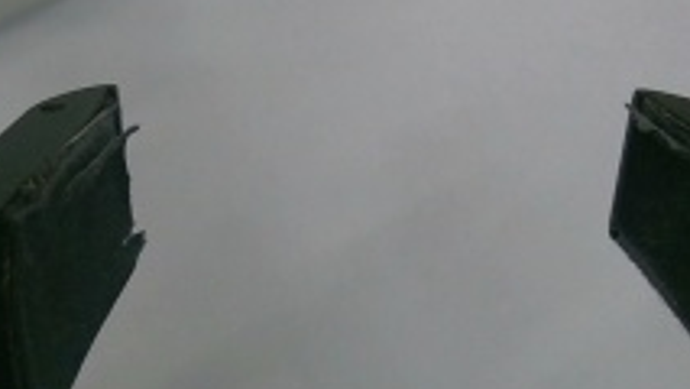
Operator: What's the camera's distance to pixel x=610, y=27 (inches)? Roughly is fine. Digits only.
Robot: 8
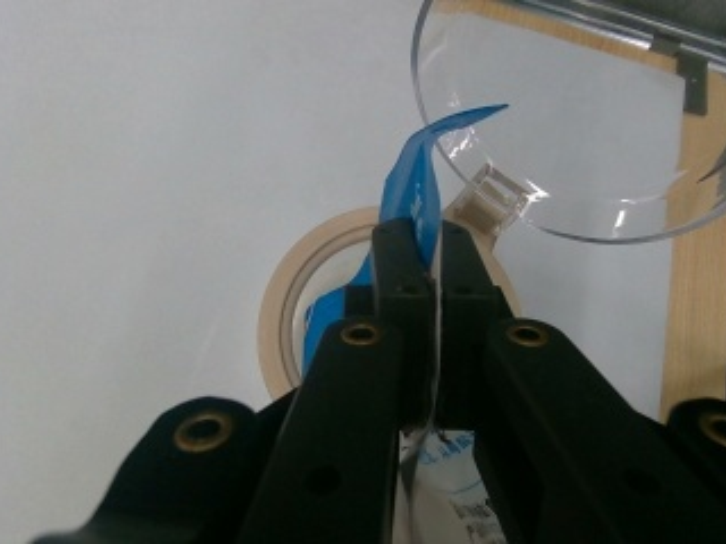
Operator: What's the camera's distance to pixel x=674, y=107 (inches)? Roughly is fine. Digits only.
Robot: 11
